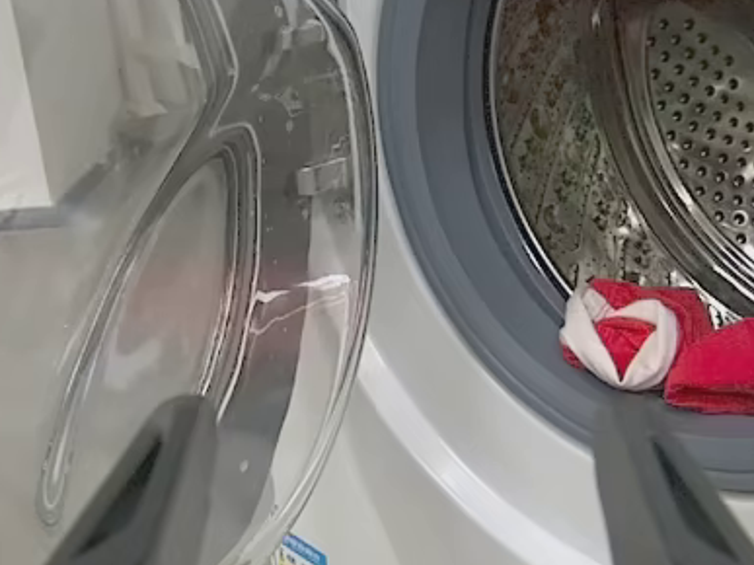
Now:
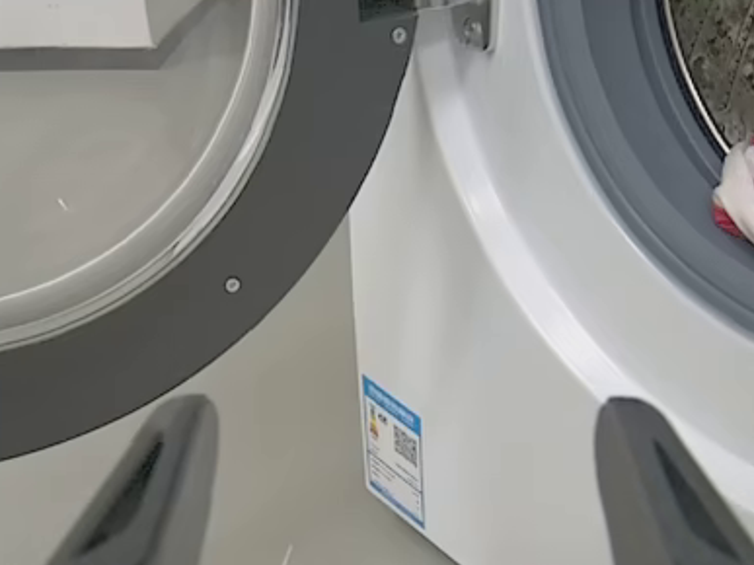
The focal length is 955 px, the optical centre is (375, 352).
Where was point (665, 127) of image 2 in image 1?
[512, 276]
